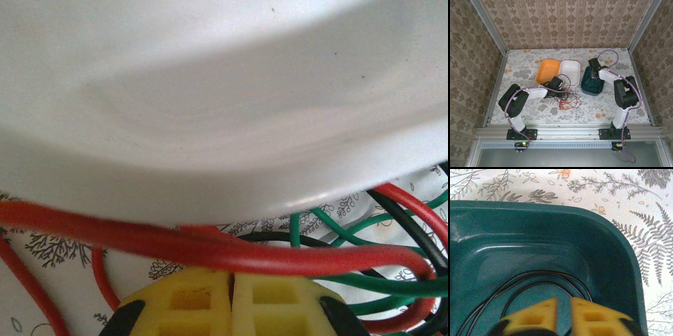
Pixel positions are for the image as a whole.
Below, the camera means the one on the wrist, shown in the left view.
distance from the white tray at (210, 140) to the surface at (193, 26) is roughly 0.040 m
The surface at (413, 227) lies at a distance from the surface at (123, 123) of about 0.100 m.
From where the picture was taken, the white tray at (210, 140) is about 0.096 m away.
